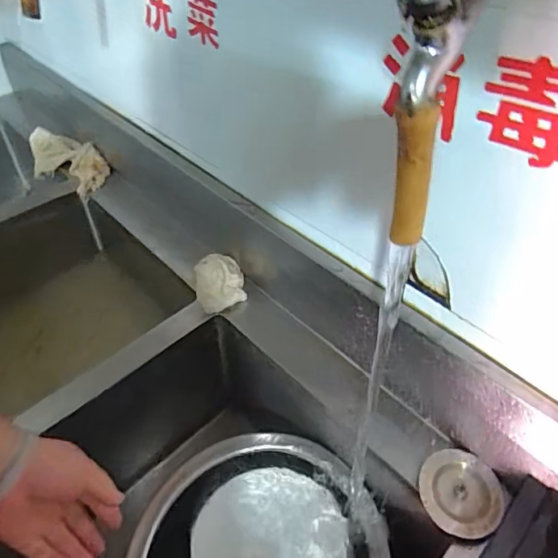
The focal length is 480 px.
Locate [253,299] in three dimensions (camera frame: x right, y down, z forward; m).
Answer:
(-0.036, 0.026, 0.745)

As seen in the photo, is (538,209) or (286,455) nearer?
(538,209)

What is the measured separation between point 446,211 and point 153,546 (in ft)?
1.68

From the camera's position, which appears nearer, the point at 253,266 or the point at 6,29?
the point at 253,266

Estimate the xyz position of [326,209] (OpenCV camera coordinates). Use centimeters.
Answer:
(6.4, -9.4, 62.7)

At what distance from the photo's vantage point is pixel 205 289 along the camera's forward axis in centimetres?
74.6

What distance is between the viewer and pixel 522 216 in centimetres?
40.9

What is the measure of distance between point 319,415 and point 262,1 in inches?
19.46

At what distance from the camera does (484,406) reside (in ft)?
1.63

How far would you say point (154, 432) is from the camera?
2.798ft

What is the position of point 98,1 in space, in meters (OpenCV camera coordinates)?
(-0.319, -0.492, 0.814)

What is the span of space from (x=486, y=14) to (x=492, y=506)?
48.0 centimetres

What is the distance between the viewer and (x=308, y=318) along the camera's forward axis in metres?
0.70

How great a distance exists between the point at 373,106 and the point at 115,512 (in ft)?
1.67

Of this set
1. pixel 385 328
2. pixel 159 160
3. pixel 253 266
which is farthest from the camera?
pixel 159 160

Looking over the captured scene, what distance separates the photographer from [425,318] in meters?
0.53

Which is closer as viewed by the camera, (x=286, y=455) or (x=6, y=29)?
(x=286, y=455)

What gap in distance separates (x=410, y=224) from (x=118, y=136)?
74.9 centimetres

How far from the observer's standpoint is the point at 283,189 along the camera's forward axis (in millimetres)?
666

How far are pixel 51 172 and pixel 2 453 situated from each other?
74.0cm

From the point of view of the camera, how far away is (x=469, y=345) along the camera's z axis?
1.657 ft

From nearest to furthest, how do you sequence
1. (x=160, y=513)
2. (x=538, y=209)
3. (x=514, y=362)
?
1. (x=538, y=209)
2. (x=514, y=362)
3. (x=160, y=513)

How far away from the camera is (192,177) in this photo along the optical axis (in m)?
0.78
